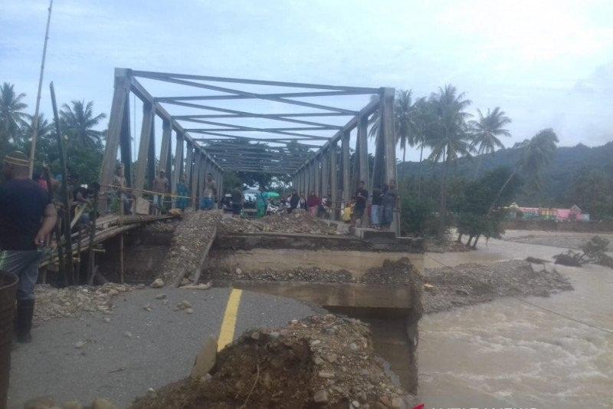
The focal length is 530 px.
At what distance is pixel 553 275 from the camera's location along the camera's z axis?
28656 mm

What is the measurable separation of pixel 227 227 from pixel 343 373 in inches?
272

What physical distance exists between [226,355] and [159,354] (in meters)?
1.14

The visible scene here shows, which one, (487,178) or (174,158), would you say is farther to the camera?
(487,178)

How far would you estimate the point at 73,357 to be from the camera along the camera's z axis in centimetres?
439

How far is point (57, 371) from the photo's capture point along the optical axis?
4.14 metres

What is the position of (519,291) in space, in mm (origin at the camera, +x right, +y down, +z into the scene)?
(10004, 4074, 24859)

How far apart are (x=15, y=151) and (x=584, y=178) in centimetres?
7608

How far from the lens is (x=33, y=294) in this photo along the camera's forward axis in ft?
15.0

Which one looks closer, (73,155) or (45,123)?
(73,155)

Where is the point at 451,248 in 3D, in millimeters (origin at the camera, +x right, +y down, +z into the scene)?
(10082, 3033, 36688)

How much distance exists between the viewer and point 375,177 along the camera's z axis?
1293 cm

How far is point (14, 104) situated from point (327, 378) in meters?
46.0

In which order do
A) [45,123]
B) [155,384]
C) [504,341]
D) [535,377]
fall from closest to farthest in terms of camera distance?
[155,384]
[535,377]
[504,341]
[45,123]

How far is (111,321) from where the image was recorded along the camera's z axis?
5.16 m

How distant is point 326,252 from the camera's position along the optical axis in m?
9.73

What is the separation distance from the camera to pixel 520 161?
181 ft

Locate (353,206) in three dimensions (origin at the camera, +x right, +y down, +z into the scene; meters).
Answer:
(1.17, 0.06, 13.17)

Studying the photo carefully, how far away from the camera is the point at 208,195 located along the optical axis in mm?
18453

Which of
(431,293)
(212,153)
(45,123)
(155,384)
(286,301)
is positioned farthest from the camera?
(45,123)

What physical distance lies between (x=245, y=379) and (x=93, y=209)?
4.28m

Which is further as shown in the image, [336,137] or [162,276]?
[336,137]

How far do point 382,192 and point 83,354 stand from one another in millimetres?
7869
